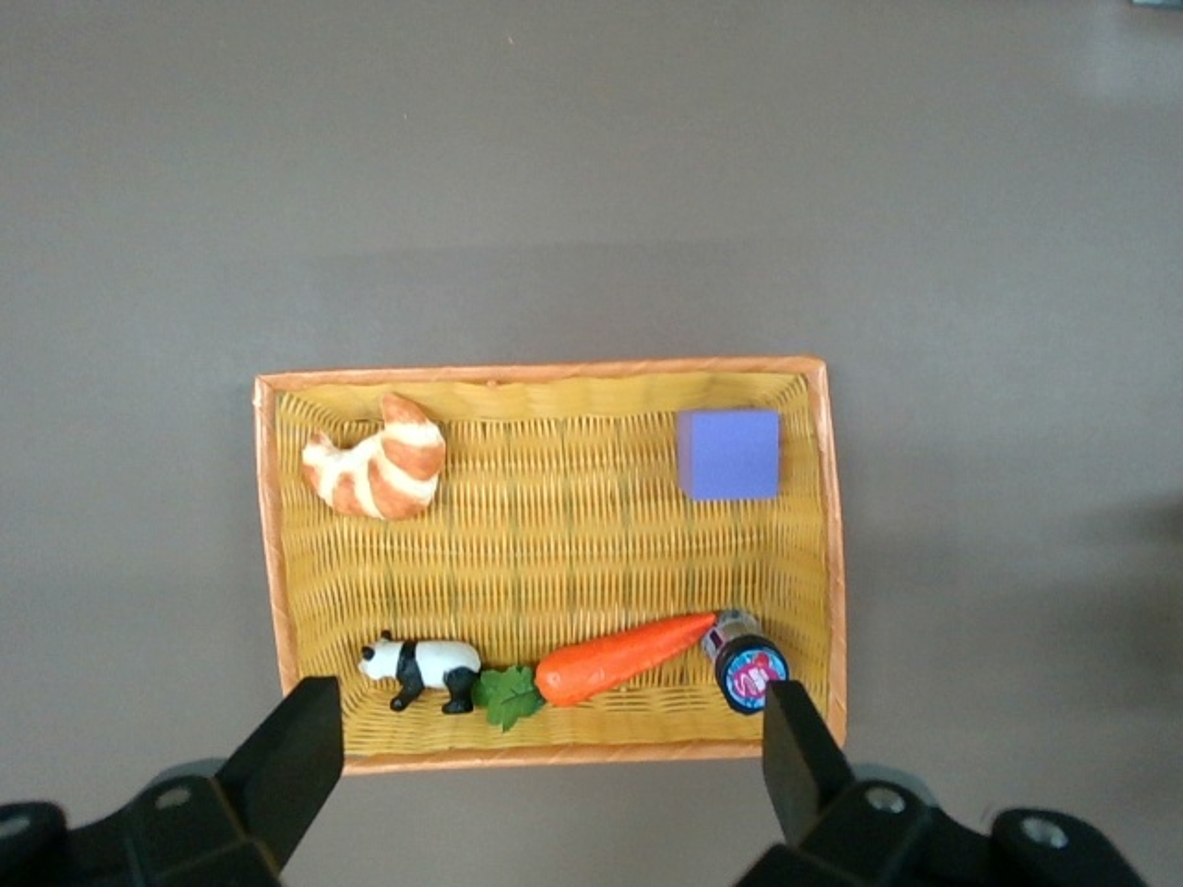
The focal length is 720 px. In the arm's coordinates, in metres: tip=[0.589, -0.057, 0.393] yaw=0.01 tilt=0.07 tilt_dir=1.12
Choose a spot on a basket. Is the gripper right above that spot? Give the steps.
Basket: at (561, 534)
Going straight down, the gripper lands at: (569, 521)
Error right in the picture ~ -0.007 m
Error up in the picture ~ -0.010 m
Picture right, in the arm's axes = (cos(yaw), sin(yaw)) = (cos(0.01), sin(0.01)) = (1.000, 0.010)
Picture up, in the arm's axes = (-sin(yaw), cos(yaw)) = (-0.010, 1.000)
Move = error right * picture right + error up * picture up = -0.007 * (1.000, 0.010) + (-0.010) * (-0.010, 1.000) = (-0.007, -0.010) m
Goal = tip + move = (0.589, -0.057) + (-0.007, -0.010) = (0.582, -0.067) m
Distance to move = sqrt((-0.007)**2 + (-0.010)**2) = 0.012 m
Lined up (within 0.02 m)? 0.012 < 0.02, so yes
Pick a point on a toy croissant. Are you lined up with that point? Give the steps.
Toy croissant: at (379, 479)
Going straight down, the gripper lands at: (569, 521)
Error right in the picture ~ -0.132 m
Error up in the picture ~ 0.039 m
Picture right, in the arm's axes = (cos(yaw), sin(yaw)) = (cos(0.01), sin(0.01)) = (1.000, 0.010)
Picture up, in the arm's axes = (-sin(yaw), cos(yaw)) = (-0.010, 1.000)
Move = error right * picture right + error up * picture up = -0.132 * (1.000, 0.010) + 0.039 * (-0.010, 1.000) = (-0.132, 0.038) m
Goal = tip + move = (0.589, -0.057) + (-0.132, 0.038) = (0.457, -0.019) m
Distance to move = sqrt((-0.132)**2 + 0.038**2) = 0.137 m
Lined up (within 0.02 m)? 0.137 >= 0.02, so no
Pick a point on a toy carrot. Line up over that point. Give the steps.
Toy carrot: at (585, 669)
Going straight down, the gripper lands at: (569, 521)
Error right in the picture ~ 0.009 m
Error up in the picture ~ -0.107 m
Picture right, in the arm's axes = (cos(yaw), sin(yaw)) = (cos(0.01), sin(0.01)) = (1.000, 0.010)
Picture up, in the arm's axes = (-sin(yaw), cos(yaw)) = (-0.010, 1.000)
Move = error right * picture right + error up * picture up = 0.009 * (1.000, 0.010) + (-0.107) * (-0.010, 1.000) = (0.010, -0.107) m
Goal = tip + move = (0.589, -0.057) + (0.010, -0.107) = (0.599, -0.164) m
Distance to move = sqrt(0.010**2 + (-0.107)**2) = 0.107 m
Already lined up (within 0.02 m)? 0.107 >= 0.02, so no
